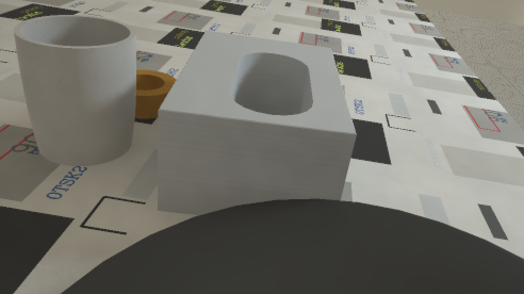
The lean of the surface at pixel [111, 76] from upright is 1°.
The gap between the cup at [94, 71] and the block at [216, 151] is 1.2 in.
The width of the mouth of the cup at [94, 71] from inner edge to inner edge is 2.3 in.
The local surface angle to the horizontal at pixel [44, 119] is 86°.
